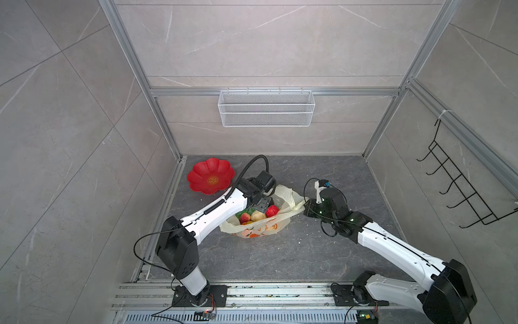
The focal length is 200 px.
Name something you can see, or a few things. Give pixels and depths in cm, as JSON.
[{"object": "black wire hook rack", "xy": [459, 184], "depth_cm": 68.9}]
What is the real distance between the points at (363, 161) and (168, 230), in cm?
118.0
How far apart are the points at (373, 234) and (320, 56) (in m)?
0.72
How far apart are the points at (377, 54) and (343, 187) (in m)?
0.63
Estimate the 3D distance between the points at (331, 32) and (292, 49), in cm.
15.9
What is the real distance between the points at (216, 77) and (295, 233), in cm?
80.4
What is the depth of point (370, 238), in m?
0.53
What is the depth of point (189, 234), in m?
0.44
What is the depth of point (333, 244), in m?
0.89
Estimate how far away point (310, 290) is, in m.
0.77
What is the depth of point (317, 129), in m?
1.12
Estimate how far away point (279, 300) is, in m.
0.74
